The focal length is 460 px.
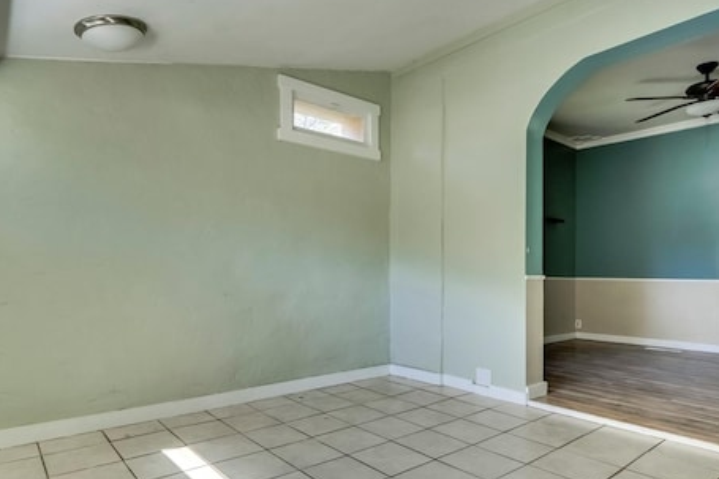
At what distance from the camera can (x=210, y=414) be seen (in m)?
3.26

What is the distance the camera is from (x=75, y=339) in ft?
9.43

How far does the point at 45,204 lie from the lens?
111 inches

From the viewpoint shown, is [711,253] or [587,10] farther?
[711,253]

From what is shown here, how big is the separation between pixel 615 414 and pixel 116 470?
10.5ft

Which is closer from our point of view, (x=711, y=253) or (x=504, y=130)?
(x=504, y=130)

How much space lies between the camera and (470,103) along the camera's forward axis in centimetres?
400

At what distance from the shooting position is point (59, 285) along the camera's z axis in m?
2.84

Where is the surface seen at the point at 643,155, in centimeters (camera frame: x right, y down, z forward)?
(397, -116, 660)

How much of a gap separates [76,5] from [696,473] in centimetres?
399

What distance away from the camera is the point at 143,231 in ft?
10.4

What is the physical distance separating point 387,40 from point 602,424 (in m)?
3.24

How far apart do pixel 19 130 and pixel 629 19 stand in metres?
3.88

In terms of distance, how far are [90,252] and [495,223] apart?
2.98 metres

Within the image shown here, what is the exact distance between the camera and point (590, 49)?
3278 millimetres

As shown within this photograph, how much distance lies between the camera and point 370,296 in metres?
4.44

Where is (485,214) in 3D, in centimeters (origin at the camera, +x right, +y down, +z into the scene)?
(104, -20, 385)

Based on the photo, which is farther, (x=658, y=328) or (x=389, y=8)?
(x=658, y=328)

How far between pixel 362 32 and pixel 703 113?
3755mm

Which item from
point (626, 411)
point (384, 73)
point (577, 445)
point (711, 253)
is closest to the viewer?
point (577, 445)

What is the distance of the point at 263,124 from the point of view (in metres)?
3.81

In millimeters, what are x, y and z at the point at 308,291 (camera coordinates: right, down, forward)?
(-450, 465, 4018)

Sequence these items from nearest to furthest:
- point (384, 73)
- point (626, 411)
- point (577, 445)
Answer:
point (577, 445) < point (626, 411) < point (384, 73)
